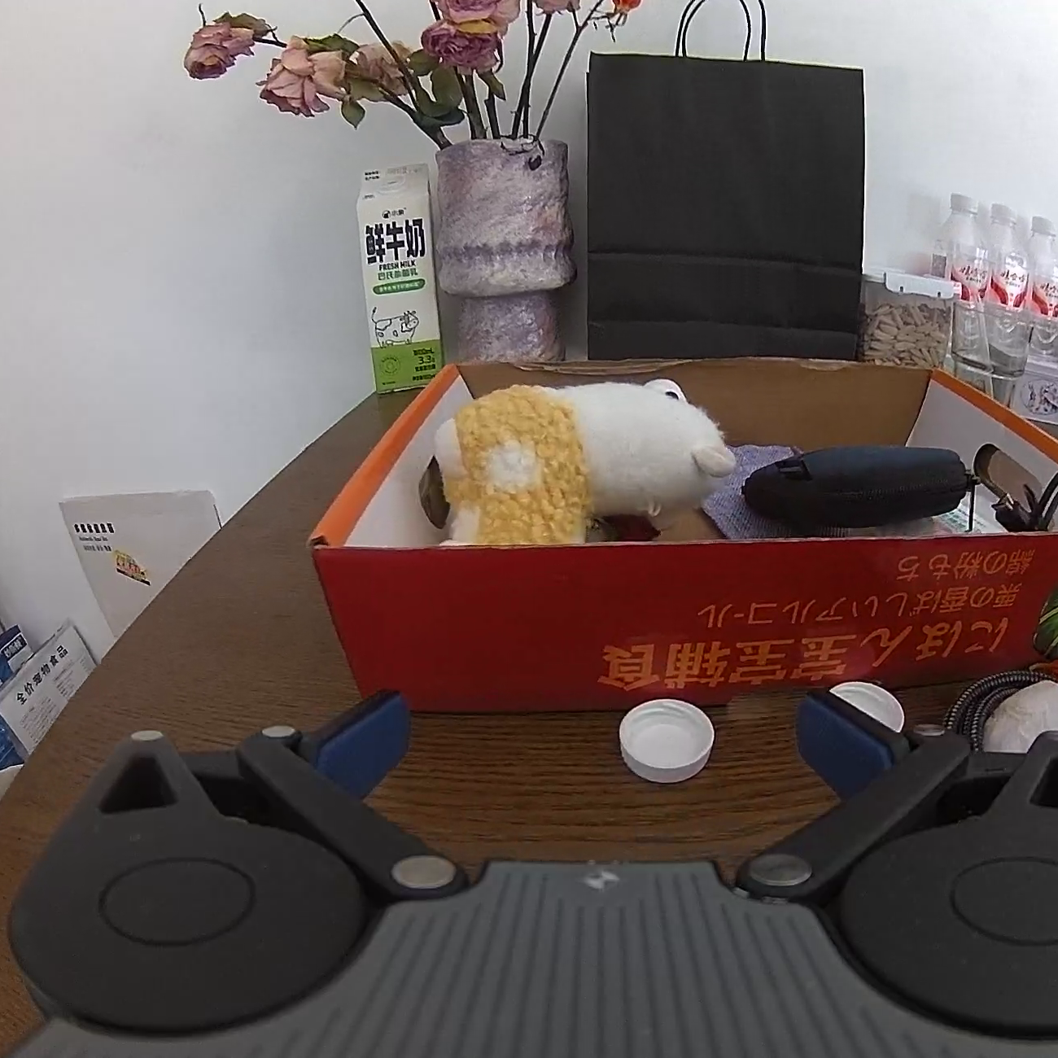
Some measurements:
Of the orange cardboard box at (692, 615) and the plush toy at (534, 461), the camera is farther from the plush toy.
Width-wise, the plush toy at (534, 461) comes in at 0.05 m.
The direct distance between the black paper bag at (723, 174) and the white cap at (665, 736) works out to 0.49 m.
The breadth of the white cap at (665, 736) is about 0.03 m.
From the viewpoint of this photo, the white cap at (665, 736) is 0.19 m away.
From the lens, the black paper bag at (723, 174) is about 0.46 m away.
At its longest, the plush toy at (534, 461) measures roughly 0.12 m.
